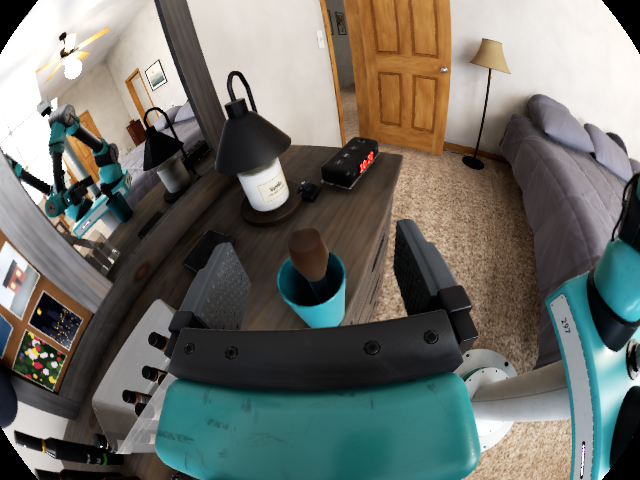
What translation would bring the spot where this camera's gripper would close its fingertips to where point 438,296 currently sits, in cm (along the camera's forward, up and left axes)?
(-5.8, -1.1, -4.7)

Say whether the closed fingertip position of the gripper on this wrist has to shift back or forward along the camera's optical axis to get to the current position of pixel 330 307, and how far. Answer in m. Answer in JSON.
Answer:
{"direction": "forward", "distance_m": 0.109}

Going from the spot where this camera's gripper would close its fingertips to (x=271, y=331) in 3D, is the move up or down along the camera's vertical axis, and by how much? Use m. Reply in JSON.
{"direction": "down", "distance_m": 0.020}

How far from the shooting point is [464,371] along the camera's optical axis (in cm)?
75.5

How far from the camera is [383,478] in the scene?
0.027 meters

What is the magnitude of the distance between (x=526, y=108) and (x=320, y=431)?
2645 mm

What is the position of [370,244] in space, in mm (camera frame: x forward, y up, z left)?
(402, -8, -92)

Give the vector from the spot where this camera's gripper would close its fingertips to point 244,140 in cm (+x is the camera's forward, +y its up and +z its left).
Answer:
(21.3, 18.1, 12.7)

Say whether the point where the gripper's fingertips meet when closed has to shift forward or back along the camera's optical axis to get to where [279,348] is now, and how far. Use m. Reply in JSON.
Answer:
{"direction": "back", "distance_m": 0.070}

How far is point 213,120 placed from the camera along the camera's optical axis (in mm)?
496

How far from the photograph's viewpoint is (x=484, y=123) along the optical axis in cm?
159.2

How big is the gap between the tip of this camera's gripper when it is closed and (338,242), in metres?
0.288

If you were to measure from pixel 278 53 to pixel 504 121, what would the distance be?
2169 millimetres

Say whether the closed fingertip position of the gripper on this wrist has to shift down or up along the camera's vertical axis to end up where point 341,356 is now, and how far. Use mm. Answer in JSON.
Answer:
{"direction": "down", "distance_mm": 23}

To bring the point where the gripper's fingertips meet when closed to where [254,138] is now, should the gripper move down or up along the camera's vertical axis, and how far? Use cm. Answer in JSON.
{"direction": "up", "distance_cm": 18.5}

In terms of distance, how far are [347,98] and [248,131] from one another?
4128 millimetres

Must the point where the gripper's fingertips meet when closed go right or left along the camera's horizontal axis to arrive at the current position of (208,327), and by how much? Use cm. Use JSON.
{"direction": "left", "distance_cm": 4.9}

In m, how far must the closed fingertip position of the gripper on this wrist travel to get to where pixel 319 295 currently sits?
0.141

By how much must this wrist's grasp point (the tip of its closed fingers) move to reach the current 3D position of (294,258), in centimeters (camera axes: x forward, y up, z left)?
(6.4, -0.7, 2.0)

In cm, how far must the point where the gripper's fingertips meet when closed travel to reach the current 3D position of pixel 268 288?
27.0
